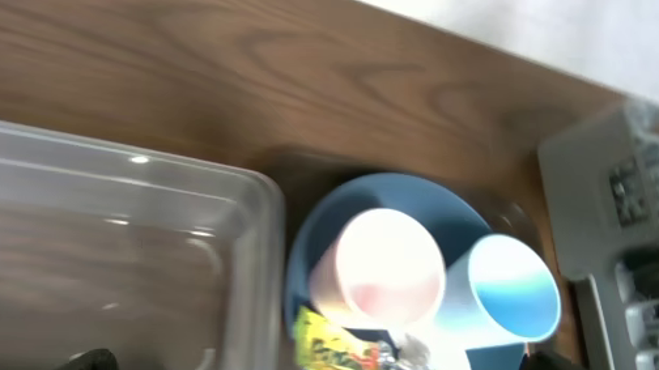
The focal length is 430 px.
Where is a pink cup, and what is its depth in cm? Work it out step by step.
Pixel: (377, 280)
Endpoints: (377, 209), (377, 328)
Size in pixels = 328 − 209 = 119 px
Actual size ≈ 7.4 cm
Distance from the camera = focal length × actual size ÷ size in pixels = 430 × 7.4 ÷ 119 = 26.7 cm
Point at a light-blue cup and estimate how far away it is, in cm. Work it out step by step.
Pixel: (487, 276)
Endpoints: (491, 234), (491, 345)
Size in pixels = 345 − 234 = 111 px
Actual size ≈ 7.8 cm
Distance from the camera = focal length × actual size ÷ size in pixels = 430 × 7.8 ÷ 111 = 30.2 cm
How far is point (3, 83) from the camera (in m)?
0.300
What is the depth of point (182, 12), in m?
0.375
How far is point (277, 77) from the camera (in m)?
0.390
